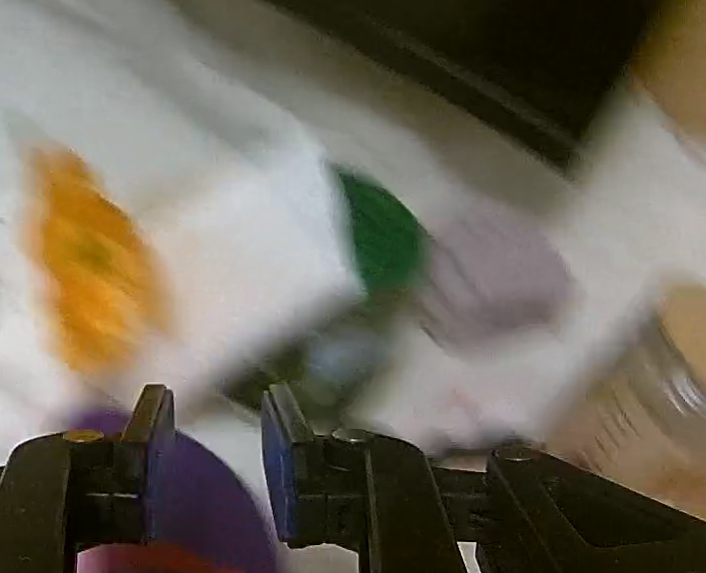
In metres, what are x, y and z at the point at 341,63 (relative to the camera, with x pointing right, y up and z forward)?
(-0.005, 0.127, 0.416)

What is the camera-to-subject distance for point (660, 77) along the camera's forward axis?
461 millimetres

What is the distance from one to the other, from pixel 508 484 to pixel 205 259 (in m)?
0.160

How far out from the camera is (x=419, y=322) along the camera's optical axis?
36.3 cm

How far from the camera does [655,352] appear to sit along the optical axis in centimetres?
27.3

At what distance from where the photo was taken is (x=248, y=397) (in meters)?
0.265

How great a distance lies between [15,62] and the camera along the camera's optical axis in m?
0.302

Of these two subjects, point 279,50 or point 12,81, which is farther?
point 279,50

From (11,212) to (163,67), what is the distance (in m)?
0.127

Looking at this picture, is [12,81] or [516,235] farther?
[516,235]

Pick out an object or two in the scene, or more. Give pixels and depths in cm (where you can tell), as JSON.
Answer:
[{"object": "lilac scrunchie", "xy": [497, 279], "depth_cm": 35.0}, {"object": "orange flower", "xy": [93, 264], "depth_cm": 20.4}, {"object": "purple-and-pink soft toy", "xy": [203, 523]}]

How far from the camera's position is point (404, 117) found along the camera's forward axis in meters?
0.418

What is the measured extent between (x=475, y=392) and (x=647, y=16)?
19.4 cm

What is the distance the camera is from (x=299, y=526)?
0.330 feet

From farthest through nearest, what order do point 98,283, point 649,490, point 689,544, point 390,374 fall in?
1. point 390,374
2. point 649,490
3. point 98,283
4. point 689,544

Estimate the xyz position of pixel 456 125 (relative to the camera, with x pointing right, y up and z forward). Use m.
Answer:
(0.062, 0.092, 0.426)

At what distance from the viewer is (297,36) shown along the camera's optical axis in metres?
0.415

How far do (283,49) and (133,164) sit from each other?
15.4 cm
